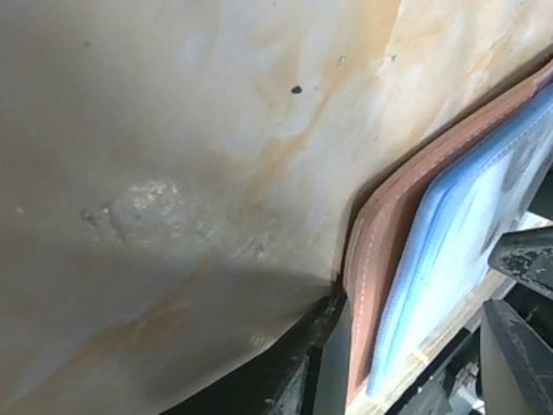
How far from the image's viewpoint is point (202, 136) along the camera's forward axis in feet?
0.258

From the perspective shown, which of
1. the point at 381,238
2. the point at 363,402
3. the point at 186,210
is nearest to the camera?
the point at 186,210

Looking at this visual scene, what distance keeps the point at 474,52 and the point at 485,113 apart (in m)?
0.023

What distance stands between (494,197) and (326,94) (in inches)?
3.48

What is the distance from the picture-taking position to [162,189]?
0.261ft

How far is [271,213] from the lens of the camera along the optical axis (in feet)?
0.334

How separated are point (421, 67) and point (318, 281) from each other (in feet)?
0.168

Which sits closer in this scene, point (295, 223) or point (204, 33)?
point (204, 33)

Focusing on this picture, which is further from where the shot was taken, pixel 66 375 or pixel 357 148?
pixel 357 148

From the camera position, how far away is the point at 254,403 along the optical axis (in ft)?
0.280

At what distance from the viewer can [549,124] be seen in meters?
0.159

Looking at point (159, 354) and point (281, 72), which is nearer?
point (281, 72)

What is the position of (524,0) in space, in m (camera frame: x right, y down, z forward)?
(0.049, -0.041, 0.122)

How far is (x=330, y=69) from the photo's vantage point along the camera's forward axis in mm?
89

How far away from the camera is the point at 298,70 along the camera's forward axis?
8.4cm

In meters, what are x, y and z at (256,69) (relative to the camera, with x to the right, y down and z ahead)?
(-0.002, -0.016, 0.078)

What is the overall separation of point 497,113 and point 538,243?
50 millimetres

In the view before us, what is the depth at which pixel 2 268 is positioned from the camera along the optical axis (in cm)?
6.9

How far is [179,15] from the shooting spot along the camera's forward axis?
0.064m

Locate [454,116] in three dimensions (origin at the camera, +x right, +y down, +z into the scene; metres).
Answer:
(0.038, -0.019, 0.134)

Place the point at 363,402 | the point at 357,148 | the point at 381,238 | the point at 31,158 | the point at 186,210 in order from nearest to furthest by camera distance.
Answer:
the point at 31,158
the point at 186,210
the point at 357,148
the point at 381,238
the point at 363,402

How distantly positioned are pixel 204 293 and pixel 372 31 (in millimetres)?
47

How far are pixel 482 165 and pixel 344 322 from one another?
0.152 ft
